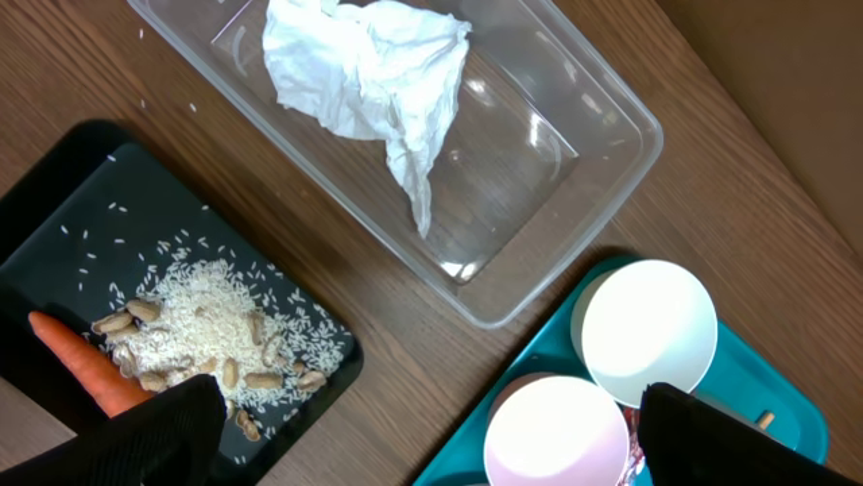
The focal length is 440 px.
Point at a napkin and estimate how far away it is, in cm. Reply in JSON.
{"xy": [371, 68], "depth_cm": 34.2}
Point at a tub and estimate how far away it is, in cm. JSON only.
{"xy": [553, 154], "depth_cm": 38.6}
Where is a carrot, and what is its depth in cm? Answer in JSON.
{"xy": [78, 367], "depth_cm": 32.9}
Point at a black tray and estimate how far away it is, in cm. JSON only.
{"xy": [68, 243], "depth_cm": 34.2}
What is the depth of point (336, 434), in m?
0.378
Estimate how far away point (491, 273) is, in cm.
38.4
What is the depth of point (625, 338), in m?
0.386
